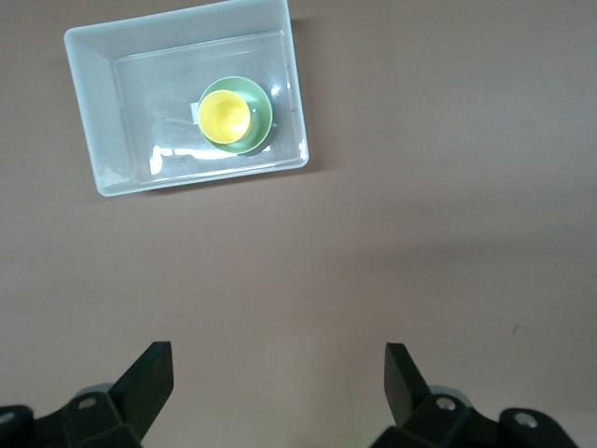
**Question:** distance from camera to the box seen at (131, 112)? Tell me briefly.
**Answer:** 0.62 m, roughly.

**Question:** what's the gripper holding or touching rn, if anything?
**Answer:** The gripper isn't holding or touching anything.

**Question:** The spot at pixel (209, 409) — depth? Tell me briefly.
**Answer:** 0.69 m from the camera.

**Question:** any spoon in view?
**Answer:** No, there's no spoon in view.

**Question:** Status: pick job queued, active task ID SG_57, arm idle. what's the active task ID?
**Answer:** The active task ID is SG_57.

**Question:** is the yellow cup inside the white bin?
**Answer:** Yes, the yellow cup is inside the white bin.

